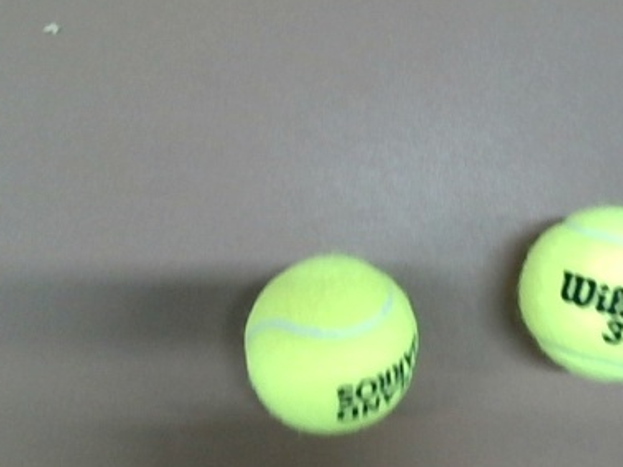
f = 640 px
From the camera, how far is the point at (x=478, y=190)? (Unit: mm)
From where the picture was taken, the point at (x=478, y=190) is about 275 mm away.

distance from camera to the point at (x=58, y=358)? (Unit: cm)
The camera sees the point at (x=58, y=358) at a depth of 28.3 cm.

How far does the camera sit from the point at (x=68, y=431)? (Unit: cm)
The camera sees the point at (x=68, y=431) at a depth of 28.2 cm.

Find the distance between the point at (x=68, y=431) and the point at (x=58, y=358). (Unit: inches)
The distance from the point at (x=68, y=431) to the point at (x=58, y=358) is 1.3 in.

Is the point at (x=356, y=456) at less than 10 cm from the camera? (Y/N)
N

